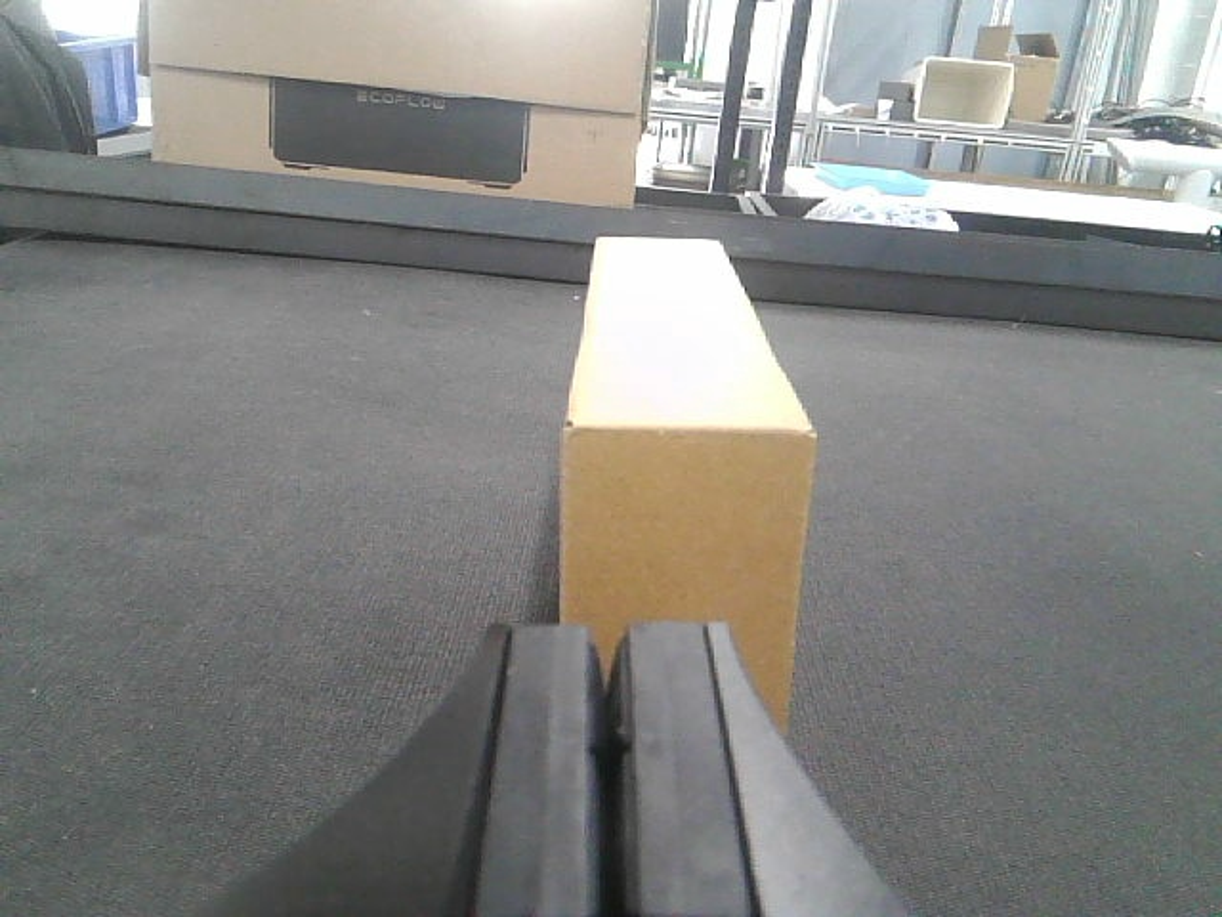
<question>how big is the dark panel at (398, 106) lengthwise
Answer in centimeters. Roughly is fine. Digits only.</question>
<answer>26</answer>
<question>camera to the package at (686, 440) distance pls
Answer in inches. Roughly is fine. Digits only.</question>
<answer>8</answer>
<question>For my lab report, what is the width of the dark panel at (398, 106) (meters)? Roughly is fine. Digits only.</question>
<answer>0.08</answer>
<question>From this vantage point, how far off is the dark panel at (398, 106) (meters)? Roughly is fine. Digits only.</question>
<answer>0.93</answer>
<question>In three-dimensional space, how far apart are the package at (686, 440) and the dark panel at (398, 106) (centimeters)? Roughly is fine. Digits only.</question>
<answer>82</answer>
